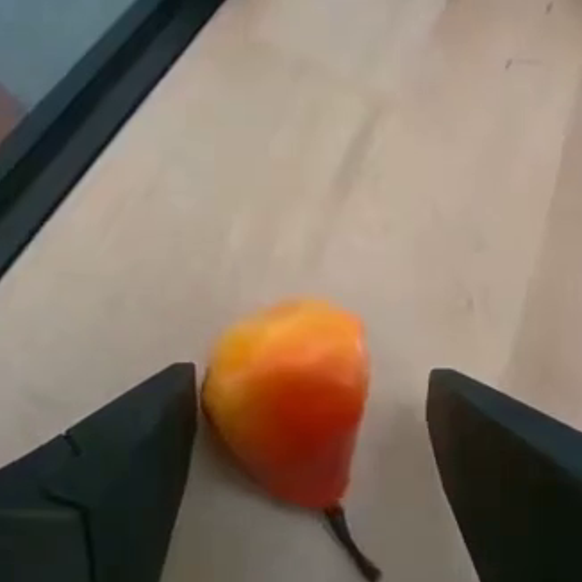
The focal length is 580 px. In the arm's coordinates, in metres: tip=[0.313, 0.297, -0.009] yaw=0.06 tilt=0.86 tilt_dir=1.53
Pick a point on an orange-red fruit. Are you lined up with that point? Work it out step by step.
Orange-red fruit: pixel (288, 404)
Where the gripper would land, going straight down: (322, 387)
Error right in the image ≈ -0.008 m
Error up in the image ≈ -0.007 m
Image right, in the arm's axes = (cos(yaw), sin(yaw)) = (cos(0.06), sin(0.06)) = (0.998, 0.060)
Image up, in the arm's axes = (-sin(yaw), cos(yaw)) = (-0.060, 0.998)
Move = error right × image right + error up × image up = -0.008 × (0.998, 0.060) + (-0.007) × (-0.060, 0.998) = (-0.008, -0.007) m
Target = tip + move = (0.313, 0.297) + (-0.008, -0.007) = (0.305, 0.290) m
Length of the move = √((-0.008)² + (-0.007)²) = 0.011 m
Lined up (within 0.02 m)? 0.011 < 0.02, so yes
